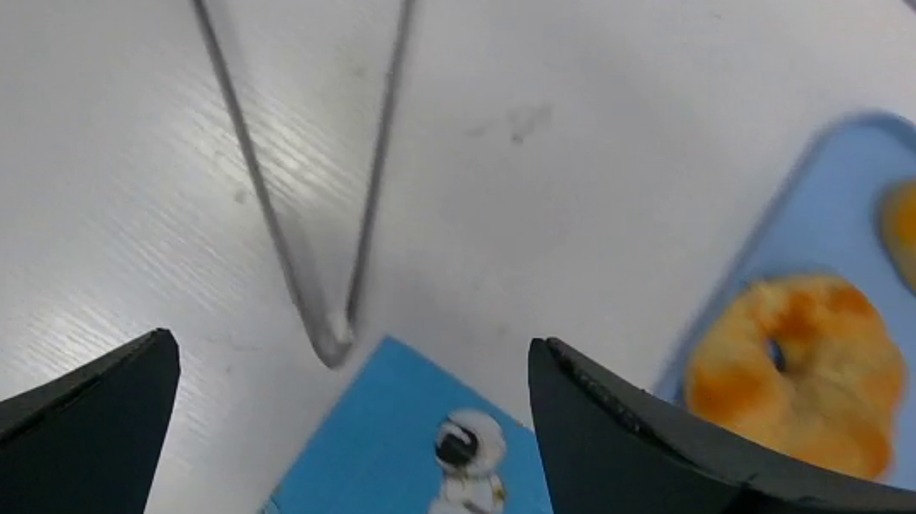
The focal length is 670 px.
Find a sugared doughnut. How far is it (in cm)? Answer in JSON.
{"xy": [798, 369], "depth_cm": 32.6}
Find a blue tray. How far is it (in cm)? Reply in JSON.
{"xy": [817, 227], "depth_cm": 34.7}
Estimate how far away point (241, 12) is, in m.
0.31
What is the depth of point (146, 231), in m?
0.31
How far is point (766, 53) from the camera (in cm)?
34.0
